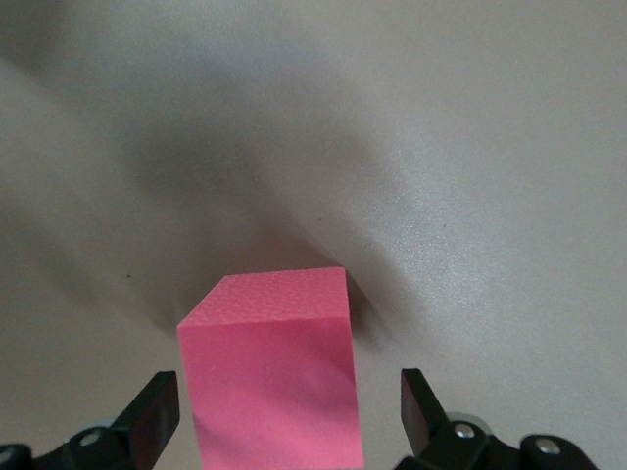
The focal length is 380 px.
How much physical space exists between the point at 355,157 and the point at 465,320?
0.312ft

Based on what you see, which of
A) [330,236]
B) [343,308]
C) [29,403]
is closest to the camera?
[343,308]

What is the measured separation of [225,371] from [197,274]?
0.073 meters

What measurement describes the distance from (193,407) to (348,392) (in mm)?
51

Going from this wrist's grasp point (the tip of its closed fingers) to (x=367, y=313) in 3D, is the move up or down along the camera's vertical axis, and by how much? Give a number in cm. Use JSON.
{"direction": "up", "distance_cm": 2.2}

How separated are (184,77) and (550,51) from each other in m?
0.161

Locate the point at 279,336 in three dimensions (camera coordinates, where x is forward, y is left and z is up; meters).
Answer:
(0.120, 0.011, -0.032)

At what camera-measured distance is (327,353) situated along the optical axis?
0.393 feet

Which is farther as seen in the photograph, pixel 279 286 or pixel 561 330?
pixel 561 330

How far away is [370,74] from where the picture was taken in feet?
0.546

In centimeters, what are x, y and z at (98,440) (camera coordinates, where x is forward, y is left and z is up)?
(10.2, 5.9, -5.5)

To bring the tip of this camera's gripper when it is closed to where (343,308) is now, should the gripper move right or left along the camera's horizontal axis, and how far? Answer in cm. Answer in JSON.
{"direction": "right", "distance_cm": 2.0}

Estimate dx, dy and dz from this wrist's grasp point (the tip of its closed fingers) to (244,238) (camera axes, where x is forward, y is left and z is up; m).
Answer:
(0.017, 0.023, 0.059)

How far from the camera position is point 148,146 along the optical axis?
176 mm

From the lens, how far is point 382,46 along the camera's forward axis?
0.164m

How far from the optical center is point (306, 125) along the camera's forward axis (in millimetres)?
171

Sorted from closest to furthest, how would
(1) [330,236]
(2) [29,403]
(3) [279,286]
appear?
1. (3) [279,286]
2. (1) [330,236]
3. (2) [29,403]

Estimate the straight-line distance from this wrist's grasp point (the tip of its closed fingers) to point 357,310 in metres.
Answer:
0.044

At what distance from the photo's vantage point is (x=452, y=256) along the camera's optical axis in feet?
0.585

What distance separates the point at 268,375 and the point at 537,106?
15.8cm

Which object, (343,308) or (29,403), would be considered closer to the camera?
(343,308)

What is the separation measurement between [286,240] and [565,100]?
0.456ft

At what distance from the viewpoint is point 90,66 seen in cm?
17.1

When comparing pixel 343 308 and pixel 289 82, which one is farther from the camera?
pixel 289 82

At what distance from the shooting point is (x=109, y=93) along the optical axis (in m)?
0.173

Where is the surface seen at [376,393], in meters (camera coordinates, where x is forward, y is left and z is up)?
(0.191, -0.031, -0.079)

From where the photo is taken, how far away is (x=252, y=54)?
0.549ft
